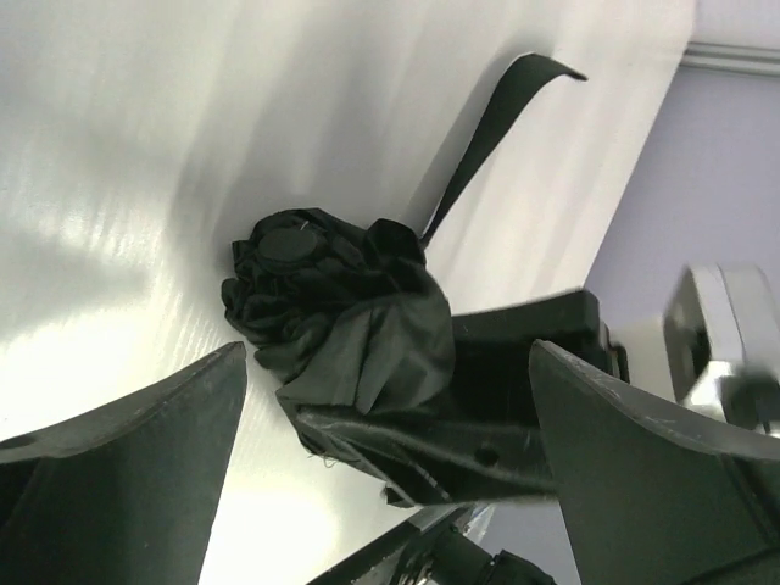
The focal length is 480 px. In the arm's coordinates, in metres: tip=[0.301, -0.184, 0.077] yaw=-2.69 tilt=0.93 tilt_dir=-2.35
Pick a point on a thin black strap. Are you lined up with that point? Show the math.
Thin black strap: pixel (531, 72)
Where the gripper would land if lowered straight down: (268, 287)
Gap right in the image ≈ 0.229 m
Gap up in the image ≈ 0.041 m
Image right, in the arm's axes = (cos(yaw), sin(yaw)) = (cos(-2.69), sin(-2.69)) = (-0.900, -0.436)
Image up, in the arm's axes = (-sin(yaw), cos(yaw)) = (0.436, -0.900)
Move = gap right × image right + gap up × image up = 0.229 × (-0.900, -0.436) + 0.041 × (0.436, -0.900) = (-0.188, -0.137) m
Goal = tip + move = (0.301, -0.184) + (-0.188, -0.137) = (0.113, -0.321) m
Length of the move = √((-0.188)² + (-0.137)²) = 0.233 m
Lined up (within 0.02 m)? 0.233 ≥ 0.02, so no
